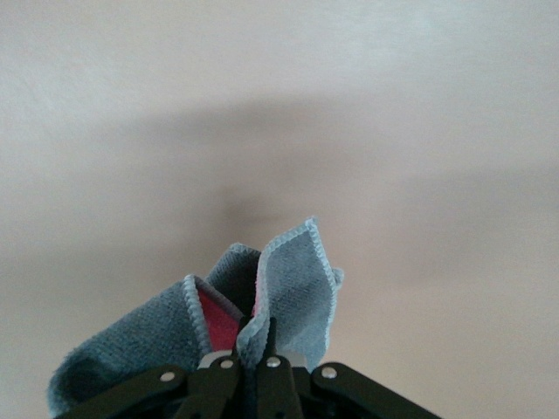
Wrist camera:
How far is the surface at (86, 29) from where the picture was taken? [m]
0.307 meters
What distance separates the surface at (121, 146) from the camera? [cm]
34.5 centimeters
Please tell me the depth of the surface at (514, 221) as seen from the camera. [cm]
33.4 centimeters
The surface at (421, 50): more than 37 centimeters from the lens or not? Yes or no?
no
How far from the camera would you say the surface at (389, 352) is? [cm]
41.1 centimeters
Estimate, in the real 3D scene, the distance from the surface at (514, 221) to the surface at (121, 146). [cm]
40.4 centimeters
